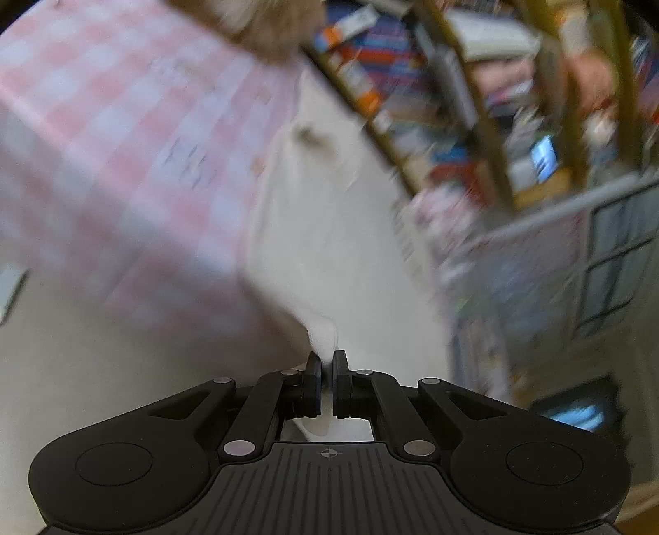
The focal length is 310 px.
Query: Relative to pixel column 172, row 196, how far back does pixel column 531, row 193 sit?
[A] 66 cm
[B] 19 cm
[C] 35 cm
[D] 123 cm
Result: [A] 66 cm
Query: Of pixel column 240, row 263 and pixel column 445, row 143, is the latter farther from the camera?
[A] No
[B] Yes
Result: [B] Yes
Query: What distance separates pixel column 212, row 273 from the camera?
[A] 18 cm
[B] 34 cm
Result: [A] 18 cm
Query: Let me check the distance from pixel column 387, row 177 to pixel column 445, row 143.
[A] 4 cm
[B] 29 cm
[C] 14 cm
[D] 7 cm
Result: [B] 29 cm
